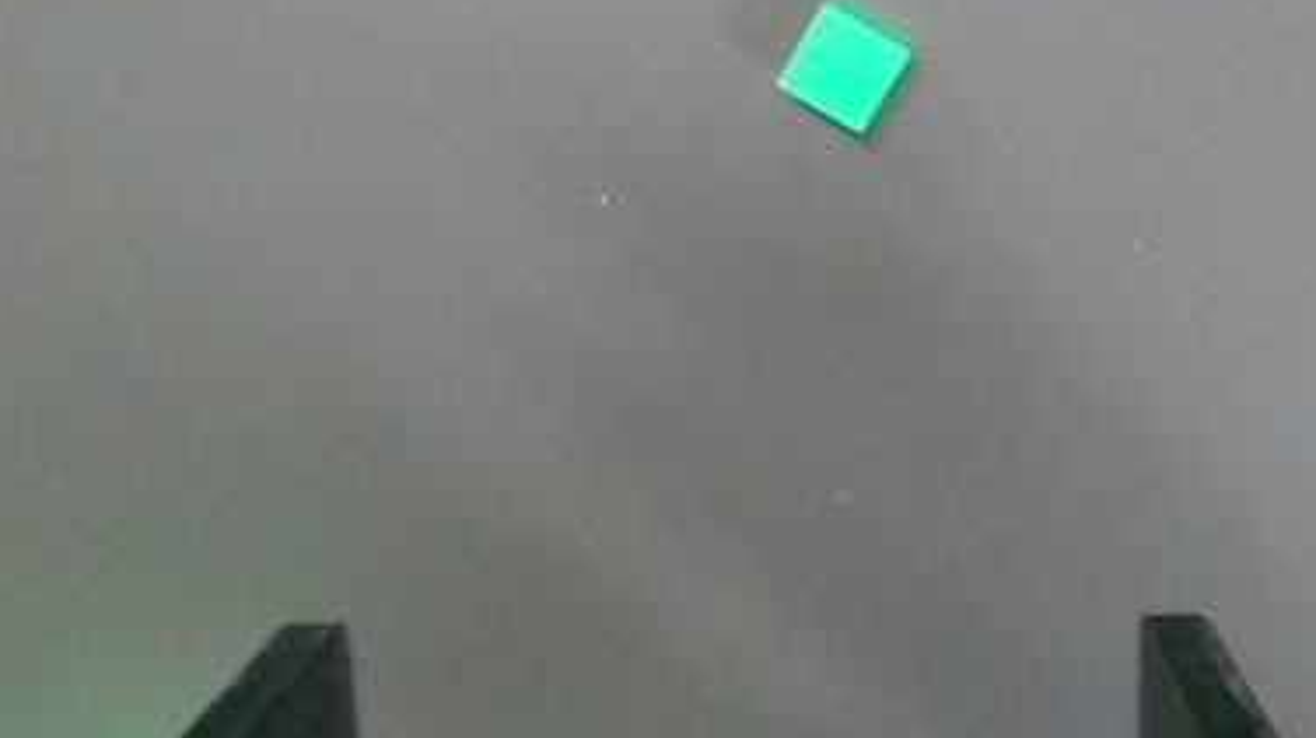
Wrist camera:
Any idea how wide the green cube at [845, 61] is? Tell me briefly. The width across the green cube at [845, 61] works out to 37 millimeters.
